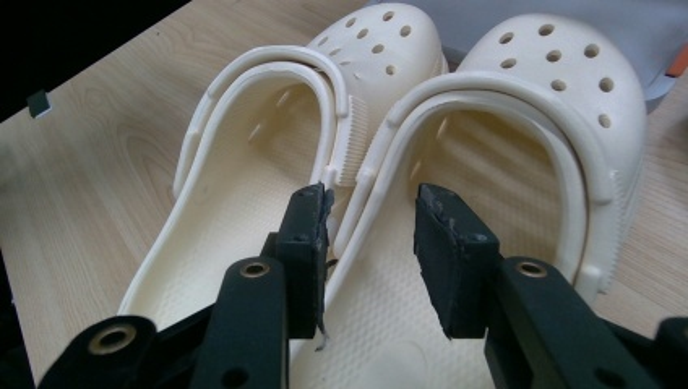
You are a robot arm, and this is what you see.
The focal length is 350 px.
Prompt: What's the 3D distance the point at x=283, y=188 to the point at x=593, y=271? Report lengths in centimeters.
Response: Somewhere around 16.8 cm.

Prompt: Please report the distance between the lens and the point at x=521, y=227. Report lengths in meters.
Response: Looks like 0.183 m.

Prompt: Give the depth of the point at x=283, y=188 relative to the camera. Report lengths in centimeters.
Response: About 22.5 cm from the camera.

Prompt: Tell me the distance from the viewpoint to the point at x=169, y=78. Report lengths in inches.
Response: The depth is 14.1 in.

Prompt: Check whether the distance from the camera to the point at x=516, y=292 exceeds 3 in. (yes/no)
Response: no

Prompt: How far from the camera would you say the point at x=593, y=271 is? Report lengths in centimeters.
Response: 10.2 cm or so.

